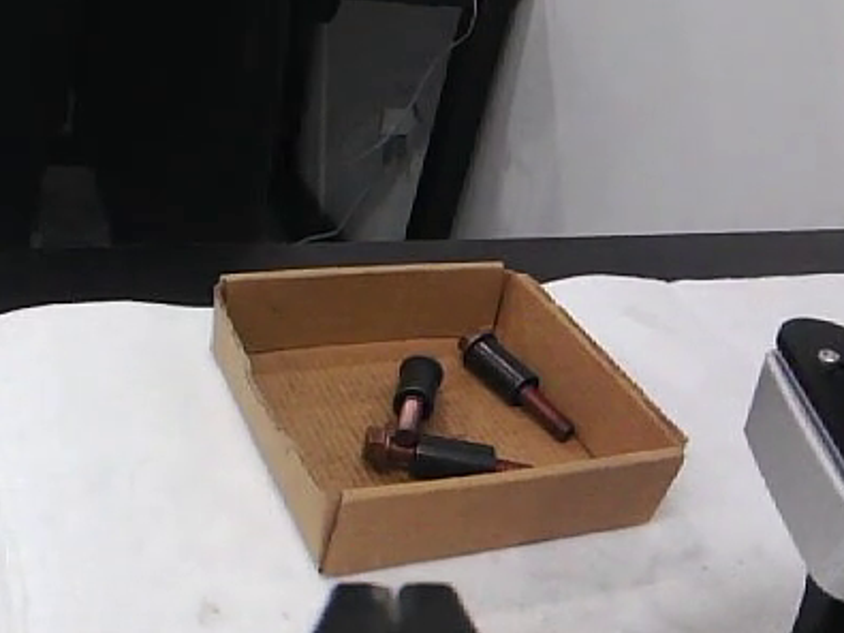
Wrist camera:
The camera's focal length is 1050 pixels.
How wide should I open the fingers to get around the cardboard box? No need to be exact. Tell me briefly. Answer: Somewhere near 0.17 m.
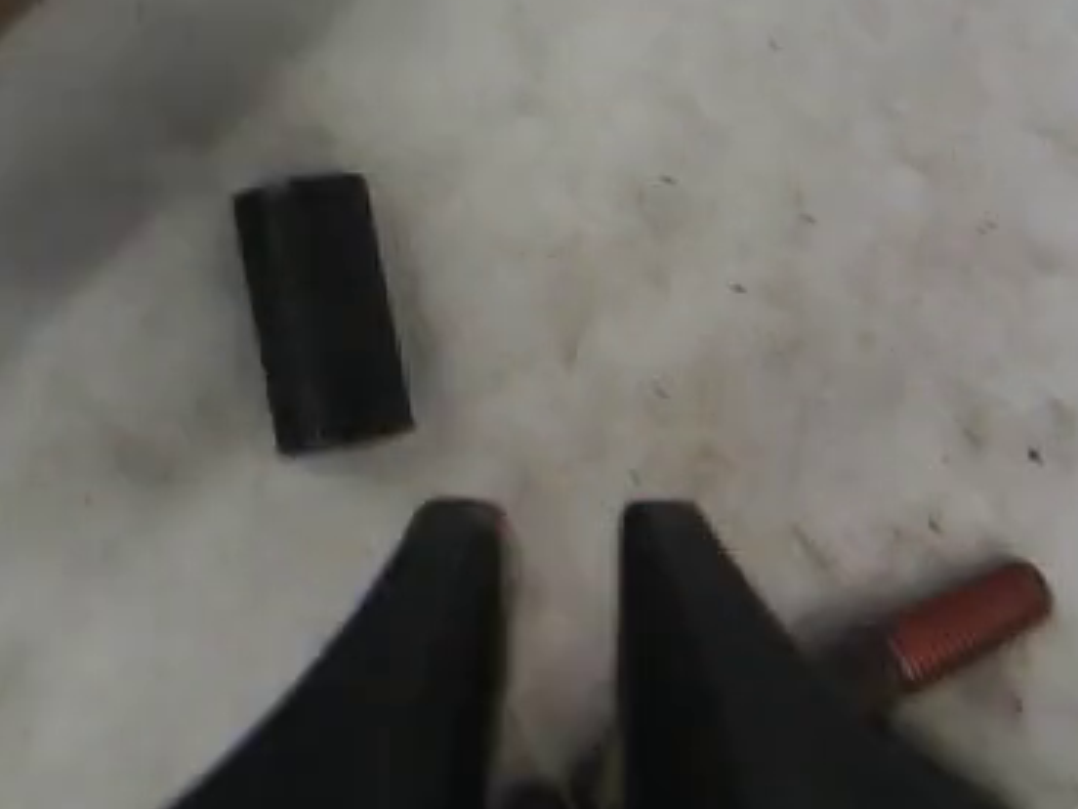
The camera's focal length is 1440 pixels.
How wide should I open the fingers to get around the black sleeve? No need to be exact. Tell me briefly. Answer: Somewhere near 0.02 m.
